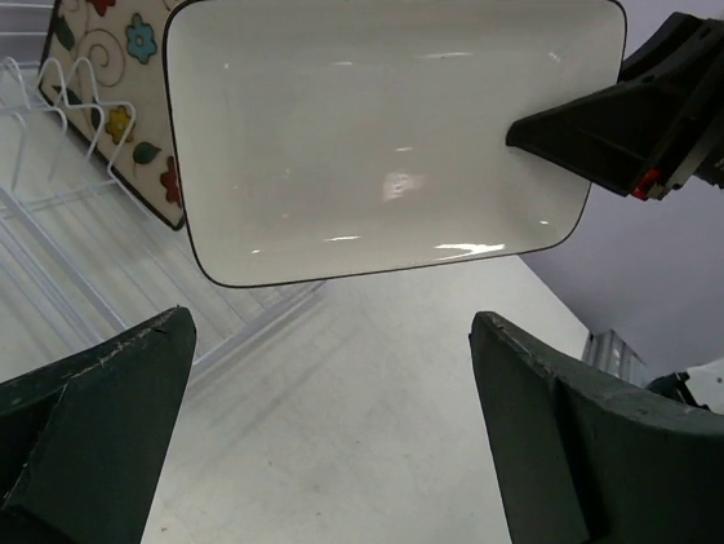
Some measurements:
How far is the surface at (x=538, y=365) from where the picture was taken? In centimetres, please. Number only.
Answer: 10.0
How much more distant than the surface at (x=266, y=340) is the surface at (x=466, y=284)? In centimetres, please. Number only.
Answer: 28.4
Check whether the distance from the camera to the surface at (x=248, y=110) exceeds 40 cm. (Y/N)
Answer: N
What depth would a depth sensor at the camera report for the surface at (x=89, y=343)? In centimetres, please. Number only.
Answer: 37.6
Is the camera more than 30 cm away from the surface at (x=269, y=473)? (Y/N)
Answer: Y
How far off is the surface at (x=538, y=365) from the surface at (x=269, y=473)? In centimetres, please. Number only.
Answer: 35.1
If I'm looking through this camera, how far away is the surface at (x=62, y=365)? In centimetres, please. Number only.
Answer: 9.8
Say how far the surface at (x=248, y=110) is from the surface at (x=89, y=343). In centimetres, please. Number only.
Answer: 23.4
